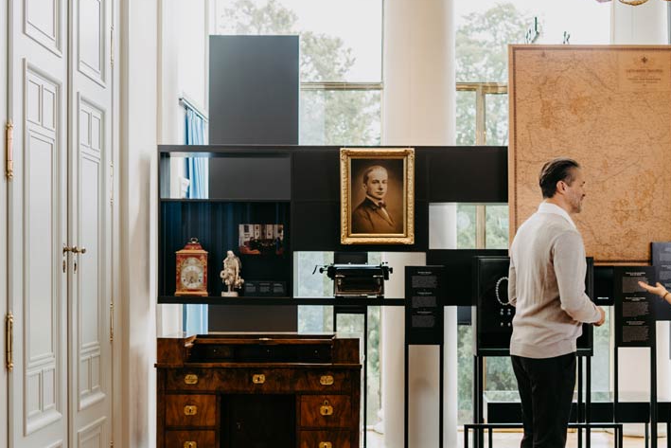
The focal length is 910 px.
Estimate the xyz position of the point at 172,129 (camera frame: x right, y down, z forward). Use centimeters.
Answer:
(-122, -70, 680)

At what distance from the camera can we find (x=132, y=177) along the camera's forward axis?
18.5 feet

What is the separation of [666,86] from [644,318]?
5.64ft

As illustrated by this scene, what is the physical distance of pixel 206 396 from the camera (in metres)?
5.73

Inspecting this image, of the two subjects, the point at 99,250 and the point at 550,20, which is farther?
the point at 550,20

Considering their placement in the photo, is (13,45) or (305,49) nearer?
(13,45)

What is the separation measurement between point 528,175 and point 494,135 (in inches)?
116

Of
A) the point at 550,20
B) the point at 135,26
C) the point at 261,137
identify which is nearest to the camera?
the point at 135,26

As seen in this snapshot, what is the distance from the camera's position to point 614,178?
645 cm

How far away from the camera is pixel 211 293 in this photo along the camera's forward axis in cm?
637

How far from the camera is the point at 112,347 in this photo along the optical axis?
207 inches

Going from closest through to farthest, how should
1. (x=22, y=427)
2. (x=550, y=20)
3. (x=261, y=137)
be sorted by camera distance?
(x=22, y=427), (x=261, y=137), (x=550, y=20)

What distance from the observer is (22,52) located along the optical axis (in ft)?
12.4

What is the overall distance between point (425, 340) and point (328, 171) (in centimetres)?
136

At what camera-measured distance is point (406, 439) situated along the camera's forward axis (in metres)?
5.84

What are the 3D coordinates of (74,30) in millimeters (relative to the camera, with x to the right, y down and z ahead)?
(-1307, -962, 4546)

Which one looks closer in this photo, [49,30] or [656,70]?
[49,30]

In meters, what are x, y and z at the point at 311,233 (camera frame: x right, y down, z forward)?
(-0.17, 0.07, 6.36)

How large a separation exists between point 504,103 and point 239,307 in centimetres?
355

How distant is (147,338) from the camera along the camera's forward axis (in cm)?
607

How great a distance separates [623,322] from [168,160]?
318 cm

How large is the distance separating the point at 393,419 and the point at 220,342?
5.51ft

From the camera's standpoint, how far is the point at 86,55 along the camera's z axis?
478 centimetres
